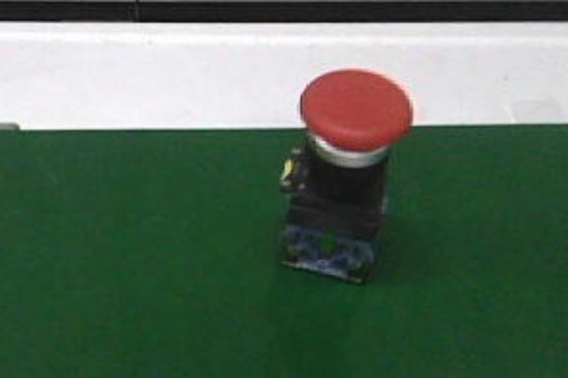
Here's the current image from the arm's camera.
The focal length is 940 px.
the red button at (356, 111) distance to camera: 31.1 centimetres
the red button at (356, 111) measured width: 3.7 centimetres
